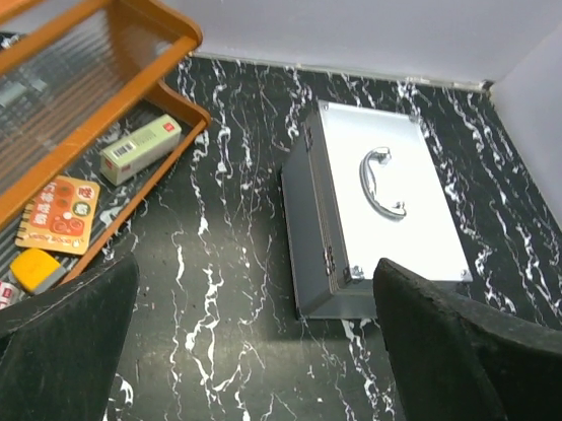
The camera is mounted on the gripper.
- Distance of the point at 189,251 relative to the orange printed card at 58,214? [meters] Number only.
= 0.172
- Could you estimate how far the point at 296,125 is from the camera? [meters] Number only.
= 0.723
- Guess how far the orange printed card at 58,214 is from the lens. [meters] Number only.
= 0.484
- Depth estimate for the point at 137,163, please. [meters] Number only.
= 0.534
